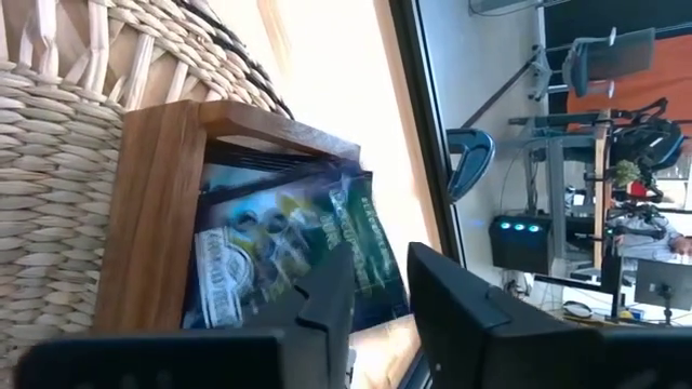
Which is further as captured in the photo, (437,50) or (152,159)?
(437,50)

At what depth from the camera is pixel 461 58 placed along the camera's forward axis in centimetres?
257.8

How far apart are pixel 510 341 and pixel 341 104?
21.7 centimetres

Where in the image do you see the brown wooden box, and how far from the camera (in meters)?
(151, 205), 0.115 meters

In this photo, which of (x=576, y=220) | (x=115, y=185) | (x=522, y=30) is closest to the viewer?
(x=115, y=185)

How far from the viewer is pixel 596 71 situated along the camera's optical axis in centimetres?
380.9

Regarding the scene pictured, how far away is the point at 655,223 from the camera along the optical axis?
10.067ft

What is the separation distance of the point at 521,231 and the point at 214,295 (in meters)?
3.526

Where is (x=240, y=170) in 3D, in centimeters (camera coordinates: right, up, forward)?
(-4.3, 1.0, 13.5)

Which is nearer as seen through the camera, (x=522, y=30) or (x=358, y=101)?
(x=358, y=101)

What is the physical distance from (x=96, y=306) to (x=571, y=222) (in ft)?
12.729

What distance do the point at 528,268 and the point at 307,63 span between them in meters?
3.647

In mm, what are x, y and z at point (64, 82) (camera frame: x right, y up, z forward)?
(-102, 40, 122)

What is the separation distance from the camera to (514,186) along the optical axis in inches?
140.46

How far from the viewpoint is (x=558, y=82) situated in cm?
403.1

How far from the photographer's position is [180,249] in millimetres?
111

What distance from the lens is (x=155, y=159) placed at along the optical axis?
11.6 centimetres

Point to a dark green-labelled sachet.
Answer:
(292,249)

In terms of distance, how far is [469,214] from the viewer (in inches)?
115.46
